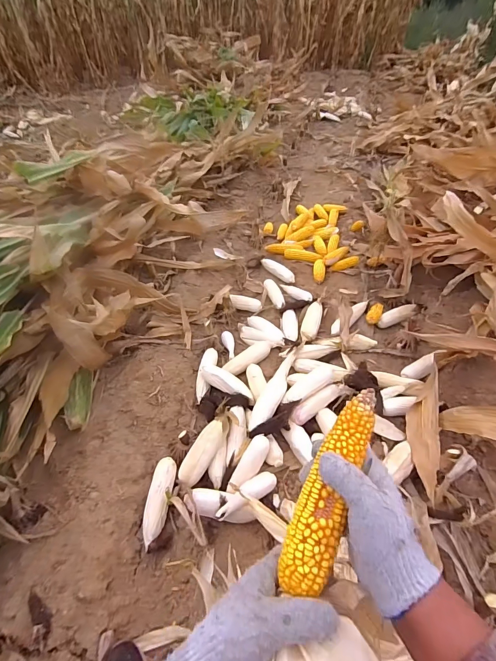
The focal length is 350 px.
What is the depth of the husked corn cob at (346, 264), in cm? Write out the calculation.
Endpoints: (330, 269), (359, 259)
Real span ≈ 14.0 cm
Span in the image = √((359 − 330)² + (269 − 259)²) = 31 px
Distance = focal length × real span ÷ span in the image = 350 × 14.0 ÷ 31 = 158.1 cm
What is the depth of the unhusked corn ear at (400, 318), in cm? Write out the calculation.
Endpoints: (377, 324), (419, 307)
Real span ≈ 17.4 cm
Span in the image = √((419 − 377)² + (324 − 307)²) = 45 px
Distance = focal length × real span ÷ span in the image = 350 × 17.4 ÷ 45 = 135.3 cm
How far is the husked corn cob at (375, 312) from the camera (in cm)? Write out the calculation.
Endpoints: (380, 303), (369, 324)
Real span ≈ 9.2 cm
Span in the image = √((380 − 369)² + (324 − 303)²) = 24 px
Distance = focal length × real span ÷ span in the image = 350 × 9.2 ÷ 24 = 134.2 cm
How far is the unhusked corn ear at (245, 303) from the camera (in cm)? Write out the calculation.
Endpoints: (230, 301), (262, 306)
Real span ≈ 13.2 cm
Span in the image = √((262 − 230)² + (306 − 301)²) = 32 px
Distance = focal length × real span ÷ span in the image = 350 × 13.2 ÷ 32 = 144.4 cm
